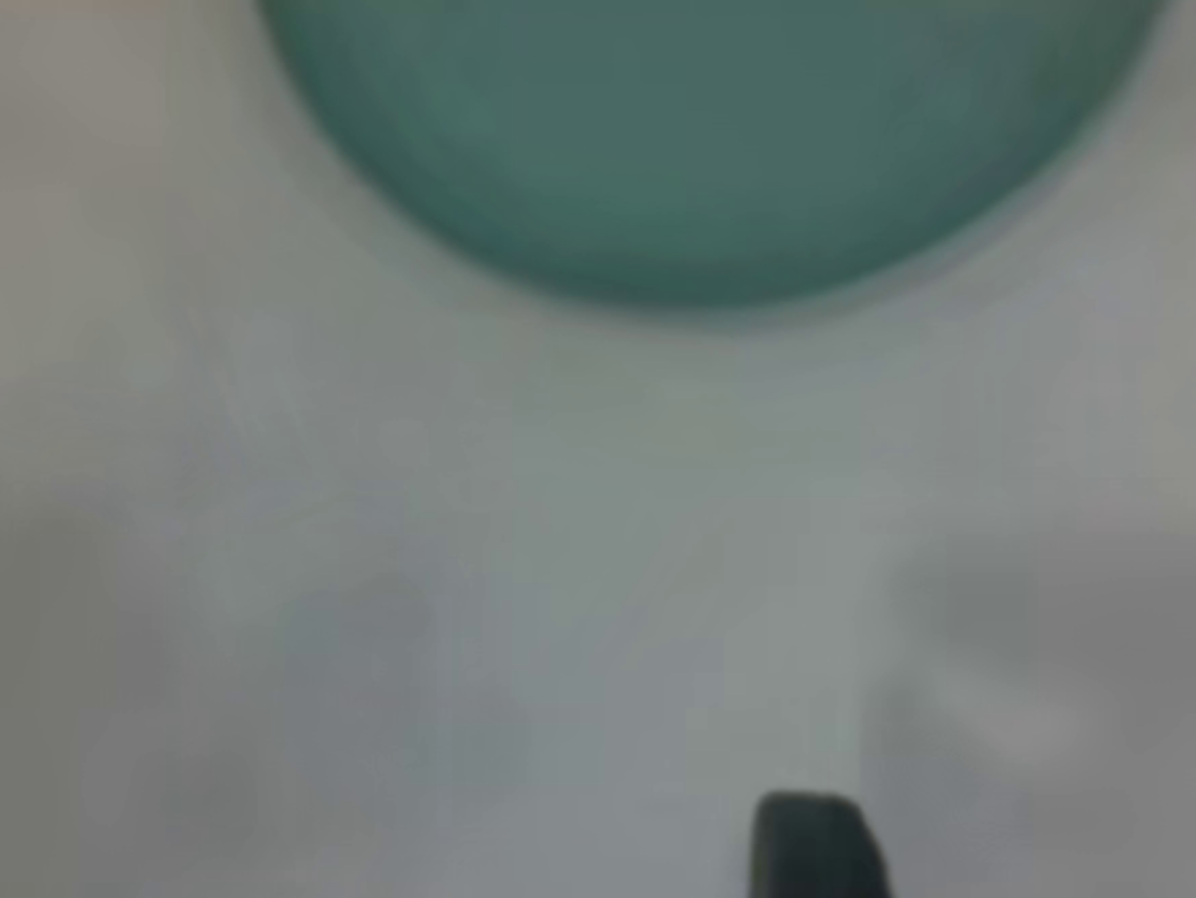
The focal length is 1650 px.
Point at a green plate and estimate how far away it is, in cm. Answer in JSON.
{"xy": [722, 44], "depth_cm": 36.3}
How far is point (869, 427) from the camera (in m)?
0.353
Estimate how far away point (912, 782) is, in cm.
34.4
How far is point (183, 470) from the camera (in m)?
0.382
